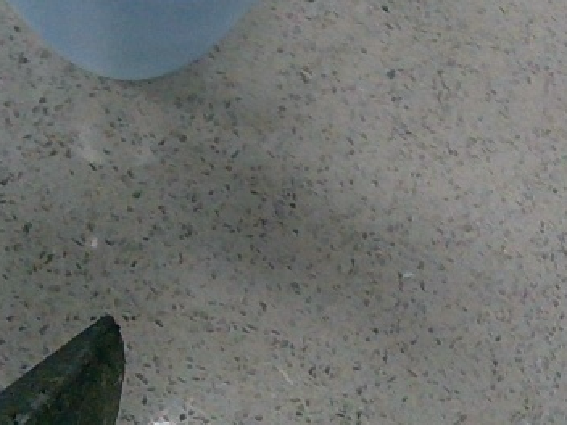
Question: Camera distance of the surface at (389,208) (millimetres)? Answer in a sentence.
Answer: Seen from the camera, the surface at (389,208) lies at a depth of 233 mm.

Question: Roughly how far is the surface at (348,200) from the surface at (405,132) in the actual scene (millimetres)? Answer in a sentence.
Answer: Taking depth into account, the surface at (348,200) and the surface at (405,132) are 35 mm apart.

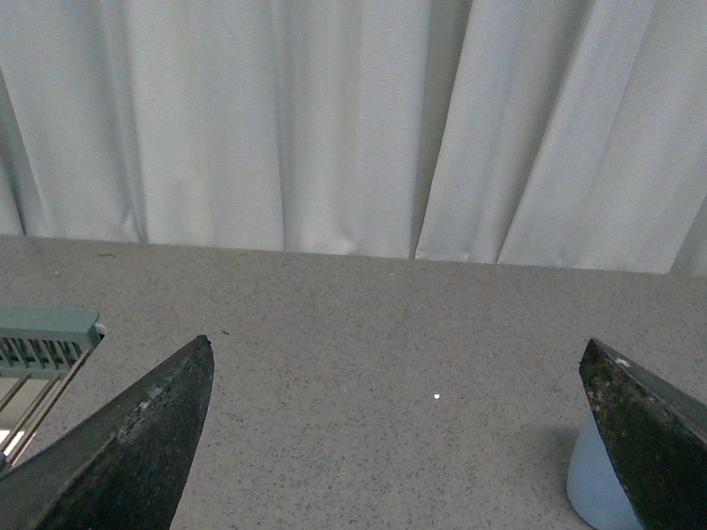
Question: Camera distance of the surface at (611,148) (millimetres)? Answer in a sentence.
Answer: Seen from the camera, the surface at (611,148) lies at a depth of 580 mm.

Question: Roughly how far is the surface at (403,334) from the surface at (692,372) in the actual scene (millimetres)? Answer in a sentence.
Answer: Taking depth into account, the surface at (403,334) and the surface at (692,372) are 330 mm apart.

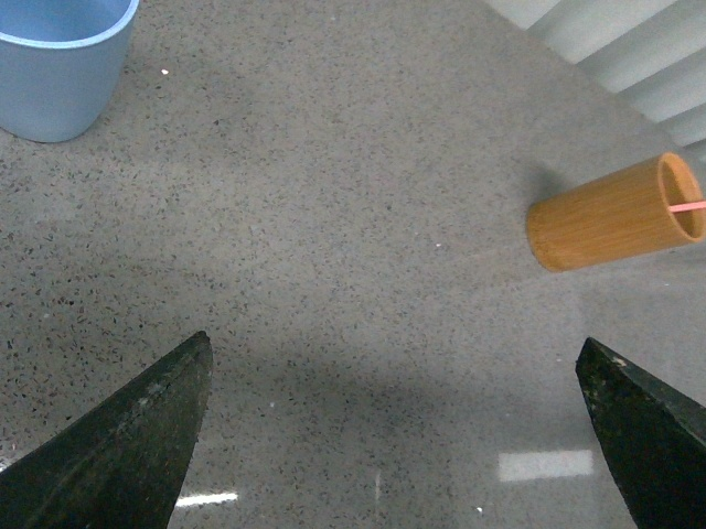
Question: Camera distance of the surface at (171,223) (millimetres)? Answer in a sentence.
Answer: Seen from the camera, the surface at (171,223) lies at a depth of 263 mm.

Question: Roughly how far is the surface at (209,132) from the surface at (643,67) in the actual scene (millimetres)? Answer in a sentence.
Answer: Taking depth into account, the surface at (209,132) and the surface at (643,67) are 621 mm apart.

